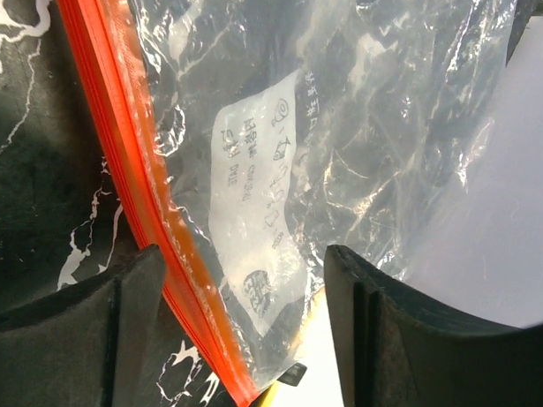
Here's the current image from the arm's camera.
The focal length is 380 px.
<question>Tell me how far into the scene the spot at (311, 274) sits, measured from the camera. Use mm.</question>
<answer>251 millimeters</answer>
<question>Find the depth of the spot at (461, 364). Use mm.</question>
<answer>51 millimeters</answer>
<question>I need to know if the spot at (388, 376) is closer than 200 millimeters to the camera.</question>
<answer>yes</answer>
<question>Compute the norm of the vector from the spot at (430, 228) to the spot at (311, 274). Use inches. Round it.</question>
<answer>9 inches</answer>
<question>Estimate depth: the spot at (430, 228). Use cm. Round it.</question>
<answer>43 centimeters</answer>
